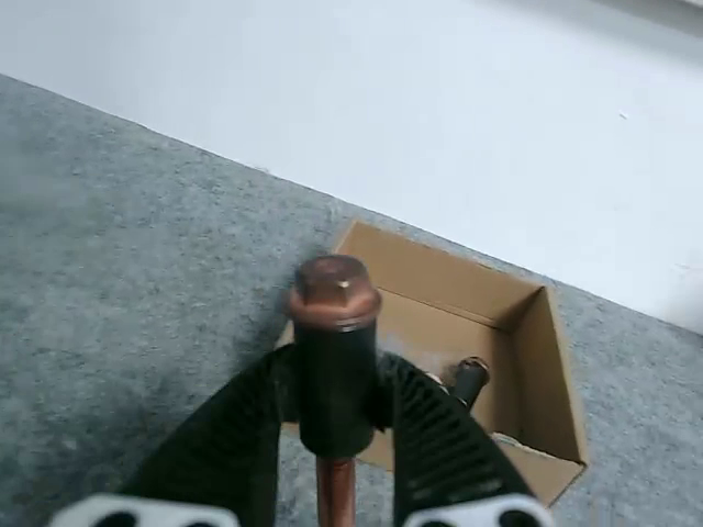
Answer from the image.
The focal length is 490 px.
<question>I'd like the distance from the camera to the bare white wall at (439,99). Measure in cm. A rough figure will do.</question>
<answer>47</answer>
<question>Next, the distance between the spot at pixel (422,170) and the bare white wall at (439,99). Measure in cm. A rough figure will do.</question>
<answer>7</answer>
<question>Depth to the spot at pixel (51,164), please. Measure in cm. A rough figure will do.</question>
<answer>40</answer>
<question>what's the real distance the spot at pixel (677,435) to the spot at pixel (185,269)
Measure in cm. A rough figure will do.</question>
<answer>38</answer>
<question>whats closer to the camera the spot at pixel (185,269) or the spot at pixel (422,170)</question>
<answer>spot at pixel (185,269)</answer>
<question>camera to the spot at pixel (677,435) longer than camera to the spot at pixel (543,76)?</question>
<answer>no</answer>
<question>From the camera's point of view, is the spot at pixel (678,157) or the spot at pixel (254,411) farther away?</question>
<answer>spot at pixel (678,157)</answer>
